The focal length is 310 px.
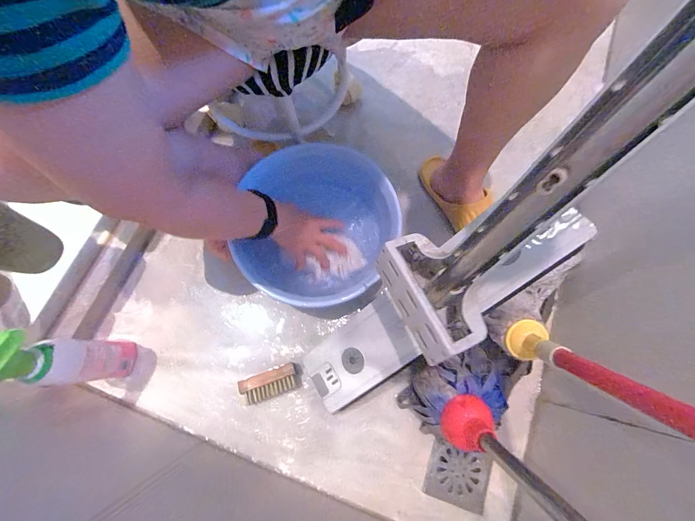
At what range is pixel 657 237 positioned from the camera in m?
0.44

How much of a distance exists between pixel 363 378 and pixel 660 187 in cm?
51.0

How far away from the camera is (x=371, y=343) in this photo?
1.518ft

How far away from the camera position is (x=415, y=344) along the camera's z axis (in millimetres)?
428

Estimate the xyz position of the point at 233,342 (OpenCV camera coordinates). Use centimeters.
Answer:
(-20.4, 14.8, 55.3)

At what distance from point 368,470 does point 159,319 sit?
1.456 ft

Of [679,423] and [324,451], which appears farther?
[324,451]

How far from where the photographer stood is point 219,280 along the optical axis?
57.8 centimetres

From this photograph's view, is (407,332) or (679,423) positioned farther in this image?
(407,332)

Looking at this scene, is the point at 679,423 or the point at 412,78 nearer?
the point at 679,423

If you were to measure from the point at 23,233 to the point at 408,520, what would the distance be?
693mm

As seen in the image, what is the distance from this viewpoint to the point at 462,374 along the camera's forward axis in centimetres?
48.4

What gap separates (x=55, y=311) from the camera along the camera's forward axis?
19.87 inches

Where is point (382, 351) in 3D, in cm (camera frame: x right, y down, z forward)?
(5.2, 13.3, 45.1)

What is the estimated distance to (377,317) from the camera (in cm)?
46.2

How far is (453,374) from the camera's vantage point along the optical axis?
488 millimetres

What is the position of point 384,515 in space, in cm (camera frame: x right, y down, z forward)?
(5.7, 39.6, 47.9)

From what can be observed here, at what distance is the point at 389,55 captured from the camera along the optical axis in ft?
2.38

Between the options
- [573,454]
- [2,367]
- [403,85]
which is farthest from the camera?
[403,85]

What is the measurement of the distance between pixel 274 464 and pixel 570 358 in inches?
17.72

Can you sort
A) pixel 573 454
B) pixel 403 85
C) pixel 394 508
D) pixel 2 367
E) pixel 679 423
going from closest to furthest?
1. pixel 679 423
2. pixel 2 367
3. pixel 573 454
4. pixel 394 508
5. pixel 403 85

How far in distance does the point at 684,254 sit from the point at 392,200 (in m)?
0.40

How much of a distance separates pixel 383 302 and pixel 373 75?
0.54 meters
